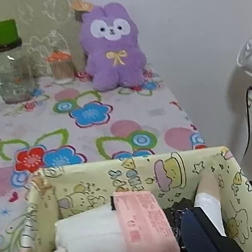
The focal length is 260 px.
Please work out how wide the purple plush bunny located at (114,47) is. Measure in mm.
Roughly 128 millimeters.
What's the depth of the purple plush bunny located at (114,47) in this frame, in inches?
Roughly 21.7 inches.
